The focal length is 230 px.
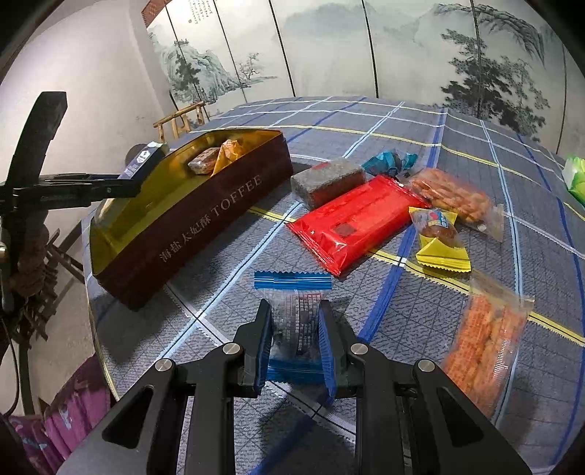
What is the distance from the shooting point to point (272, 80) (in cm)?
112.2

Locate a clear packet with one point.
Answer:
(294, 322)

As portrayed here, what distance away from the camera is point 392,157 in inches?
7.53

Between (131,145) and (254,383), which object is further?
(131,145)

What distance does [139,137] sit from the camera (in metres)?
2.33

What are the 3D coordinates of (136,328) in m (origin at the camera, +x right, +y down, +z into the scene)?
(-0.134, 0.069, 0.150)

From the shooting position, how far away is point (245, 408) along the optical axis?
0.330 feet

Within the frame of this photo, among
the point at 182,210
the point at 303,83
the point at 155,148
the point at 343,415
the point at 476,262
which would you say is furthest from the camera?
the point at 303,83

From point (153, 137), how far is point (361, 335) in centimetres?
354.2

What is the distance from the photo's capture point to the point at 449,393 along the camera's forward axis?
0.154 feet

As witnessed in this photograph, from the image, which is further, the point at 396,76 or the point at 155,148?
the point at 396,76

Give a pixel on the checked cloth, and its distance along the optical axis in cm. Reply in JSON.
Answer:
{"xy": [402, 121], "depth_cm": 33.0}

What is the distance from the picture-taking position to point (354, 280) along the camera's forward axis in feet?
0.47

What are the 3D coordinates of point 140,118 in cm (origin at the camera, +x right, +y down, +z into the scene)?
(-211.8, -178.6, 219.8)

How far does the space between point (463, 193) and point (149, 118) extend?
353.6cm

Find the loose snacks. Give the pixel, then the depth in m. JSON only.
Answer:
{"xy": [351, 223], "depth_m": 0.162}

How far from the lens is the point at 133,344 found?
14.0 centimetres

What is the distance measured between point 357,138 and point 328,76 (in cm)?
96.9

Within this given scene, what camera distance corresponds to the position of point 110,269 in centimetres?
13.3

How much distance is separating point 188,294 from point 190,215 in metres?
0.07
